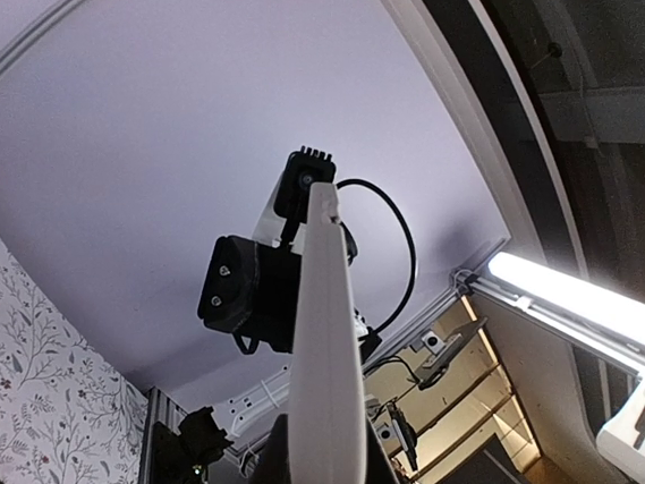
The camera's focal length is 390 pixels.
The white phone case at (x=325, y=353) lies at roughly 6.8cm from the camera.
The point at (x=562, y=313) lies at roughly 61.2cm from the camera.
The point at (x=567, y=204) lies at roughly 211.7cm from the camera.
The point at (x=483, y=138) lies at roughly 262.9cm from the camera.
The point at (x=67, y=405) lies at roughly 47.4cm from the camera.
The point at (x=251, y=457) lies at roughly 86.3cm from the camera.
